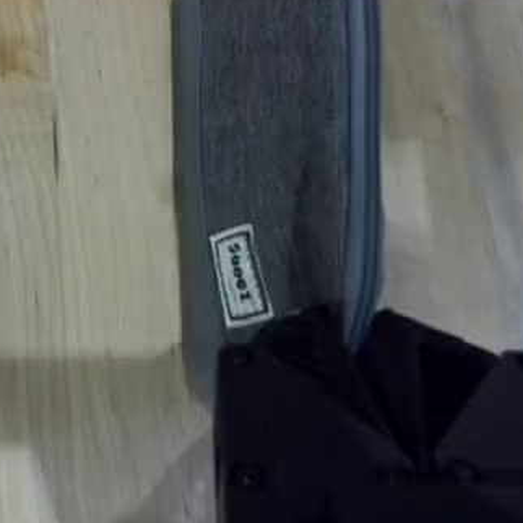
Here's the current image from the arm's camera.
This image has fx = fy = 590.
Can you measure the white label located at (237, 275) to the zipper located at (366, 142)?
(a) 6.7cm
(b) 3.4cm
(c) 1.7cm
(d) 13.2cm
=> a
